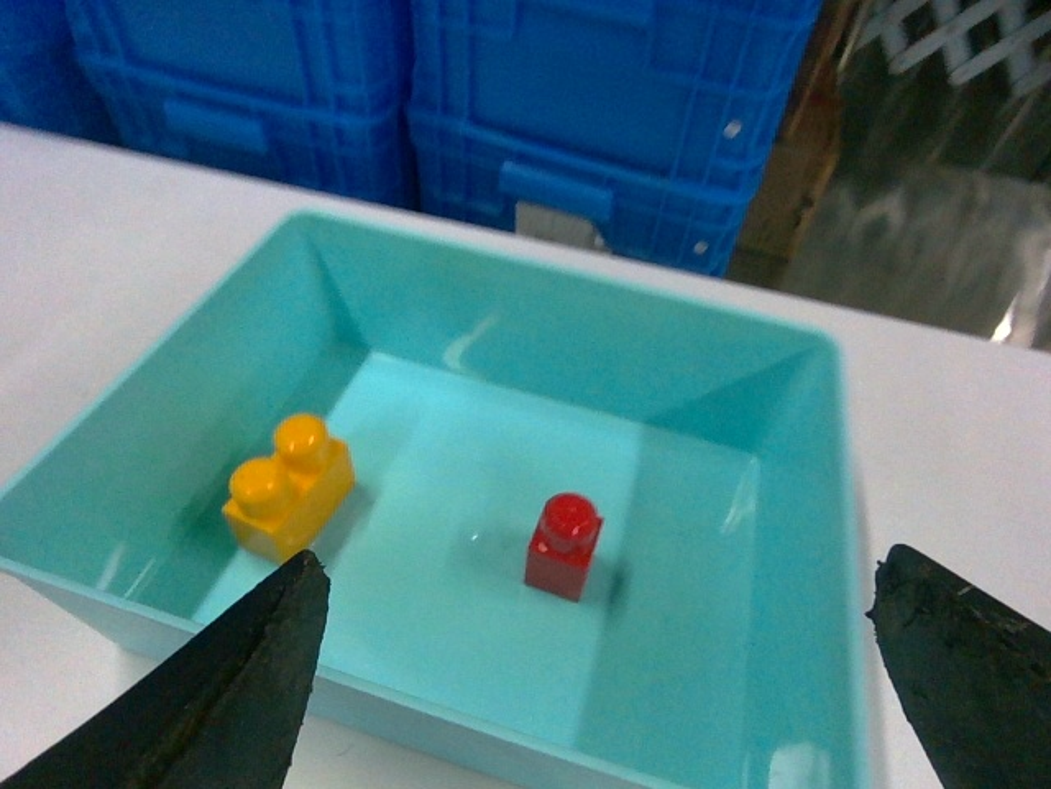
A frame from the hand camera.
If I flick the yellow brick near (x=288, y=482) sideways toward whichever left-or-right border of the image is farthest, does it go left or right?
Right
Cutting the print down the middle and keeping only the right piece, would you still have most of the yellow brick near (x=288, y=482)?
No
